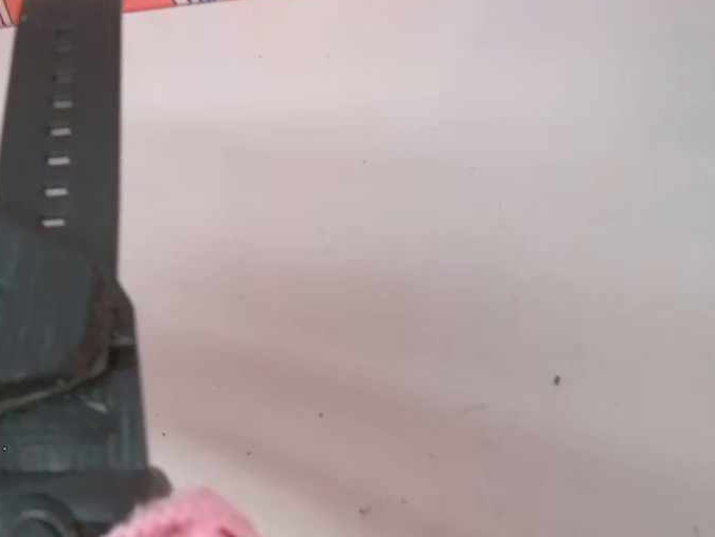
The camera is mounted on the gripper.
**Question:** How far into the scene is point <628, 493>, counting from the camera?
Options: 103.7 cm | 28.0 cm | 43.3 cm | 67.0 cm
**Answer:** 28.0 cm

**Question:** Is point <12, 463> nearer than 4 cm to the camera or not?
Options: Yes | No
**Answer:** No

**Question:** Point <352, 98> — depth?
Options: 46.8 cm | 21.4 cm
**Answer:** 46.8 cm

**Question:** Point <506, 3> is further than point <618, 245> by how much?
Options: 3.1 cm | 6.7 cm | 14.2 cm
**Answer:** 14.2 cm

**Question:** How far is point <290, 57> from me, looking through this camera?
Options: 23.9 cm | 243.3 cm | 112.2 cm | 51.7 cm
**Answer:** 51.7 cm

